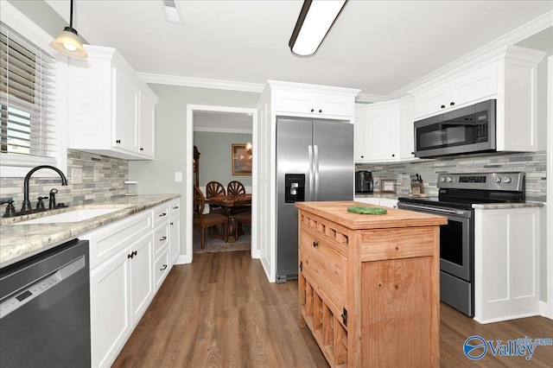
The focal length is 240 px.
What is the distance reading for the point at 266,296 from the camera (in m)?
2.31

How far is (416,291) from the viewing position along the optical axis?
46.3 inches

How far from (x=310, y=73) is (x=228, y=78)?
42.7 inches

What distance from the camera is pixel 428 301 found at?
119 centimetres

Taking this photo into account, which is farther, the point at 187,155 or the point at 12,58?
the point at 187,155

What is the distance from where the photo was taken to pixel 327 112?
282 centimetres

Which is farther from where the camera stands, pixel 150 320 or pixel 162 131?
pixel 162 131

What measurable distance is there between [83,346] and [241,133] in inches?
226

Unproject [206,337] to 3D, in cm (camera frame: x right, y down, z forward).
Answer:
(-51, 111, 171)

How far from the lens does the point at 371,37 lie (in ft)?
7.37

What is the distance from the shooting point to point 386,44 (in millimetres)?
2367

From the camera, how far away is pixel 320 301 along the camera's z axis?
1609 millimetres

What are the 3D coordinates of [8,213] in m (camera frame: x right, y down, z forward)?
(-1.48, 0.16, 1.30)

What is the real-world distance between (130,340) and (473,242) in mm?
2726

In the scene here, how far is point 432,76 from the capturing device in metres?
3.04

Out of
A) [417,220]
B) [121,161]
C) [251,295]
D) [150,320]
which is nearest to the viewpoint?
[417,220]

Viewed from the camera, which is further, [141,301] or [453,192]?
[453,192]

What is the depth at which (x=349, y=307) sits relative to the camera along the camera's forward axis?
3.63 ft

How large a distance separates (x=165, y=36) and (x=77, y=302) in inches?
90.2

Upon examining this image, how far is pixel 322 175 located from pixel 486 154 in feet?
5.17

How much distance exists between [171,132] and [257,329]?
8.57 ft

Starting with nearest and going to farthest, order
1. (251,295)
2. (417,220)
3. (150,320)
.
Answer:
(417,220) < (150,320) < (251,295)

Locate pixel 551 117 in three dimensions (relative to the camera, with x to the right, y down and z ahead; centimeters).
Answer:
(226, -54, 194)
